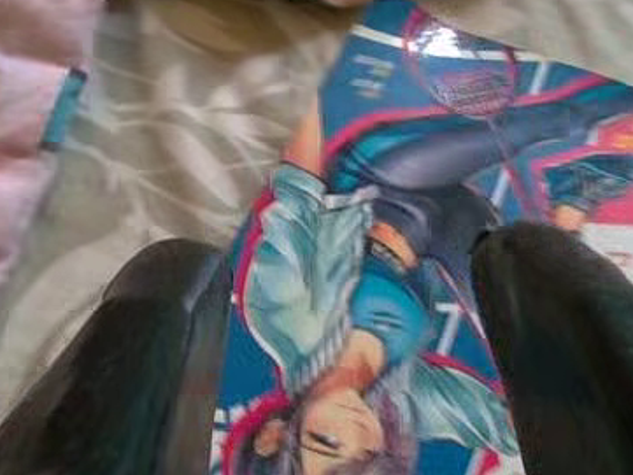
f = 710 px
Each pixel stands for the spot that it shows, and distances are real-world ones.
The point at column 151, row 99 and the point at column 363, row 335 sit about 4 inches from each other.
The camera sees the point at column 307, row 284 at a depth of 8 inches.
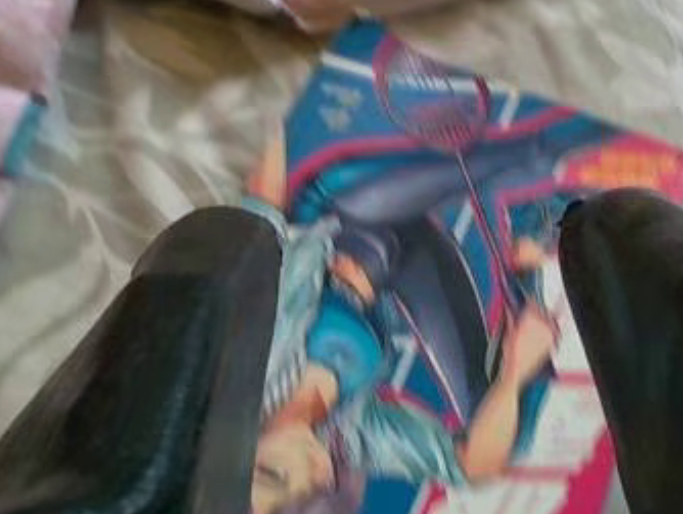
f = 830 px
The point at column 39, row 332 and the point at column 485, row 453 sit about 5 inches from each other.
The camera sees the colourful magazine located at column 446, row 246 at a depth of 10 inches.
